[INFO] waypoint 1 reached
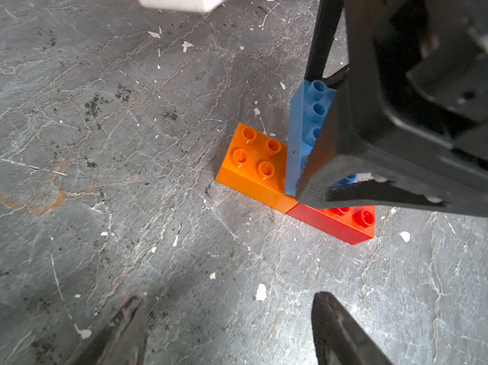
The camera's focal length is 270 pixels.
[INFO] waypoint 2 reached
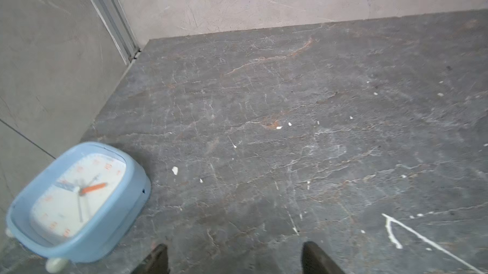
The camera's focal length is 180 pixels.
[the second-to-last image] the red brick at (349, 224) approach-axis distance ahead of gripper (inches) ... 2.5
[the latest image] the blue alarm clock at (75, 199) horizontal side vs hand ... left
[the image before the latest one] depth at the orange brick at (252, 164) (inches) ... 6.2
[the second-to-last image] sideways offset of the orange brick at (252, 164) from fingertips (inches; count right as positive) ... 0.5
